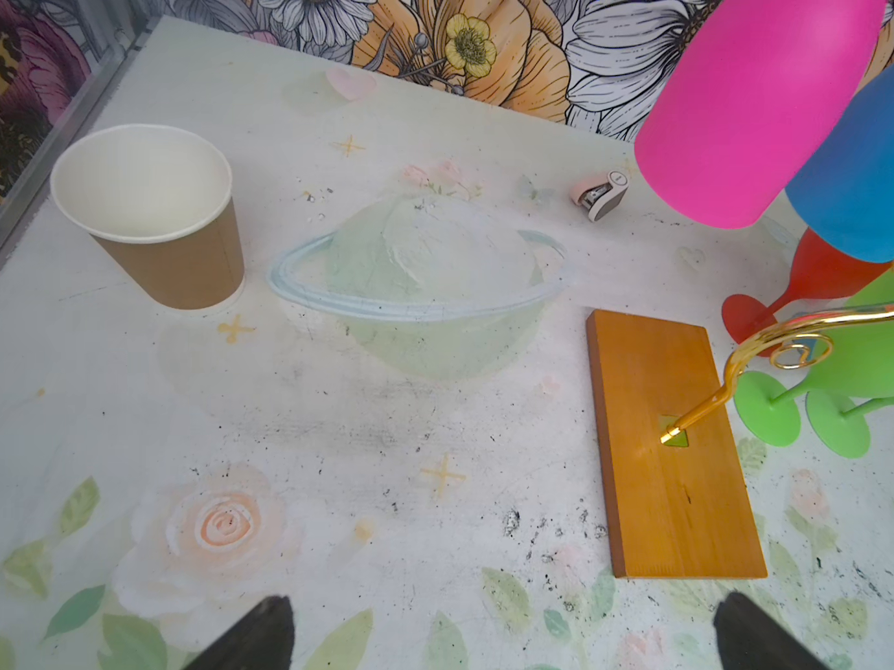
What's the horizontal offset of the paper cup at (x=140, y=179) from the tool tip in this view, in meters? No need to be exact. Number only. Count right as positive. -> -0.24
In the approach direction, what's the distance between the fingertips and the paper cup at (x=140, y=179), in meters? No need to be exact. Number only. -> 0.25
